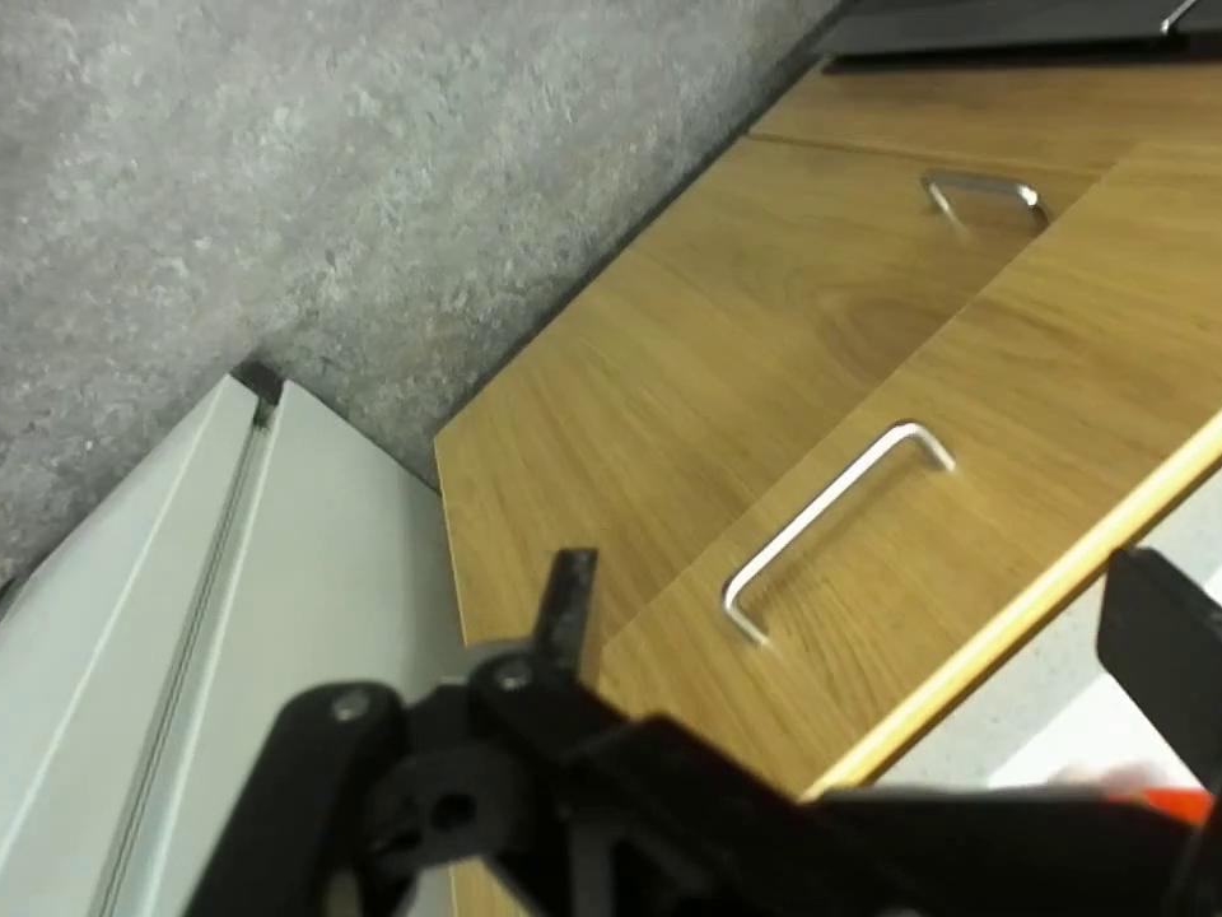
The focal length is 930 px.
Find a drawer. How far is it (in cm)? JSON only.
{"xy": [805, 269], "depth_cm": 64.0}
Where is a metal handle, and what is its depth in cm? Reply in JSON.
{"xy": [906, 431], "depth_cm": 35.7}
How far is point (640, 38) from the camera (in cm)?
101.0
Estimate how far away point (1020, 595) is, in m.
0.304
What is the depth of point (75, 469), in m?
1.041
